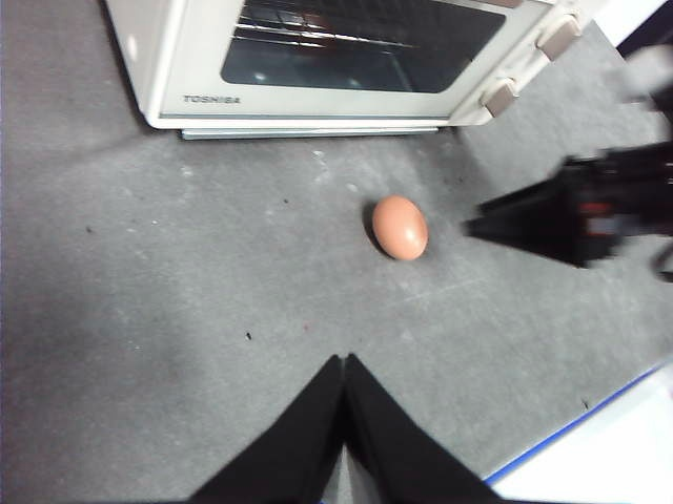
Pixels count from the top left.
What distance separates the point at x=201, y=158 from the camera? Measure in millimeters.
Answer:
380 millimetres
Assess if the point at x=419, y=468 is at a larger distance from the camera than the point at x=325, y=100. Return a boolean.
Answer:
false
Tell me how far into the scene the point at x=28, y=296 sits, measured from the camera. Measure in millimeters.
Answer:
278 millimetres
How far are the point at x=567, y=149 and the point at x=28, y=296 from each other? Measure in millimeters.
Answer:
652 millimetres
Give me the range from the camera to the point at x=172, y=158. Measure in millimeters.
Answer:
368 millimetres
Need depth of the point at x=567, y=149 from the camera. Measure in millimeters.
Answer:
669 millimetres
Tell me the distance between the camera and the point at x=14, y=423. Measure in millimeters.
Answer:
248 millimetres
